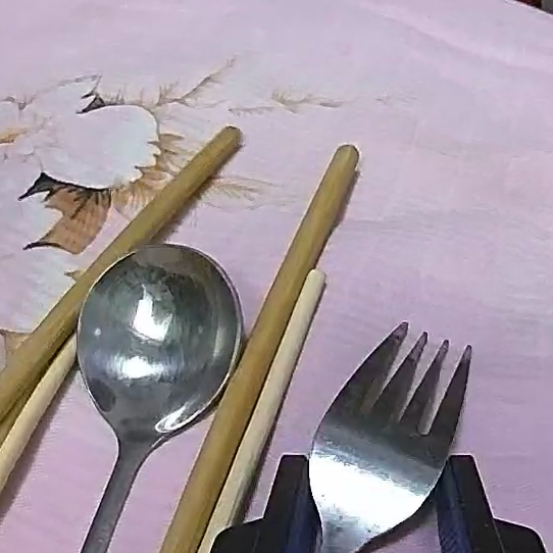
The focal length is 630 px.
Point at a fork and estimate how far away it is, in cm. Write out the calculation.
Location: (376, 461)
Endpoints: (308, 467), (411, 518)
Span in the image = sqrt((411 - 308)^2 + (518 - 467)^2) = 115 px
Real span: about 2.2 cm
Distance = focal length * real span / span in the image = 630 * 2.2 / 115 = 12.1 cm
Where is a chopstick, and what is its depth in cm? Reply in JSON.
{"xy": [37, 351], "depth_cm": 13.8}
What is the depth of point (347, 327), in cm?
16.1
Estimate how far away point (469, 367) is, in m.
0.153
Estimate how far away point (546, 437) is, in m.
0.141
